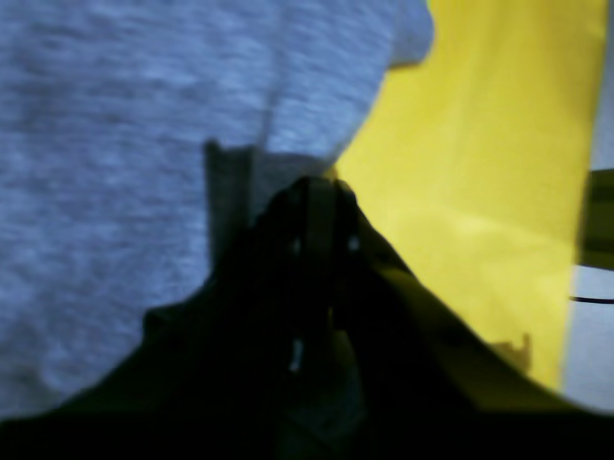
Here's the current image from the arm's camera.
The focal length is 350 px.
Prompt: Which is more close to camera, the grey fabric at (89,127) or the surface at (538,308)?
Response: The grey fabric at (89,127).

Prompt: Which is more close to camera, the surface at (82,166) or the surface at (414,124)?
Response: The surface at (82,166).

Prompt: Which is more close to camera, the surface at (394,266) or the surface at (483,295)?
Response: The surface at (394,266).

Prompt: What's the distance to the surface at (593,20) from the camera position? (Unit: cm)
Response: 12.8 cm.

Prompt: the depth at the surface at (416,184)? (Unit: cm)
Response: 11.6 cm.

